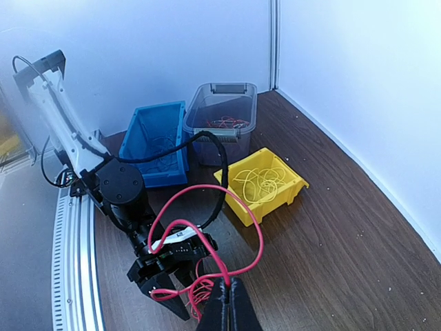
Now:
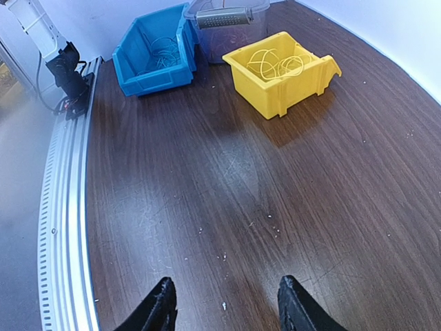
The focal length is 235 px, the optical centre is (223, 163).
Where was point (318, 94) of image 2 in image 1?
[288, 203]
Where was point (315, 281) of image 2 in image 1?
out of view
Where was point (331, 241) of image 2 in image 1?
[289, 320]
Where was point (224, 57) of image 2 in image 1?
[214, 174]
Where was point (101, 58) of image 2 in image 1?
[99, 131]
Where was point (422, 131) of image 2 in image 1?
[371, 230]
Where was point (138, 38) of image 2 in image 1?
[138, 130]
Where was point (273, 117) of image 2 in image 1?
[251, 225]
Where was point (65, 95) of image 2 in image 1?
[66, 167]
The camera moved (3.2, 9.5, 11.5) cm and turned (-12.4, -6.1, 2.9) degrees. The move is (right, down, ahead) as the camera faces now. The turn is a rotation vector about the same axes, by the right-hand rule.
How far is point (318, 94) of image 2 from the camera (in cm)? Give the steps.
Same point in image 1: (288, 203)
Lens distortion: too large to triangulate
Depth ≈ 37.8 cm
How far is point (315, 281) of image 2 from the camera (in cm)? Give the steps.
Same point in image 1: out of view, so can't triangulate
Depth ≈ 23.3 cm
